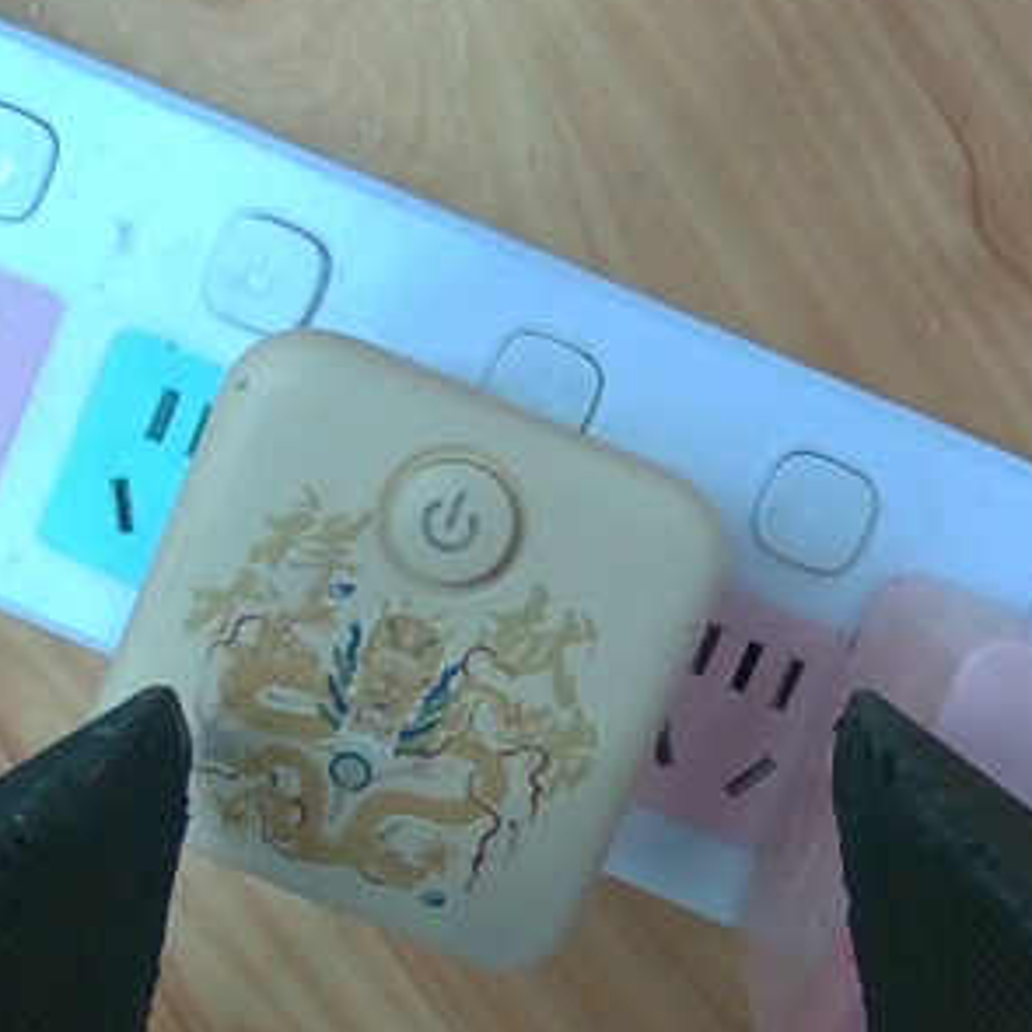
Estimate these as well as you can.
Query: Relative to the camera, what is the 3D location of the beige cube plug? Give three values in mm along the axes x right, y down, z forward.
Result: (-13, 5, 153)
